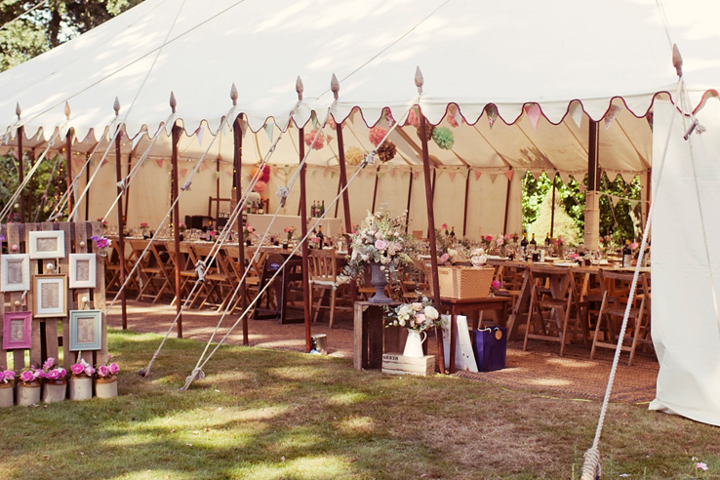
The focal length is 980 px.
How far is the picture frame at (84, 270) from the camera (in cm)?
637.9
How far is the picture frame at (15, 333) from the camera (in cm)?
609.0
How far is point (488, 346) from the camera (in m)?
7.258
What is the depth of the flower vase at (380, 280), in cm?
725.8
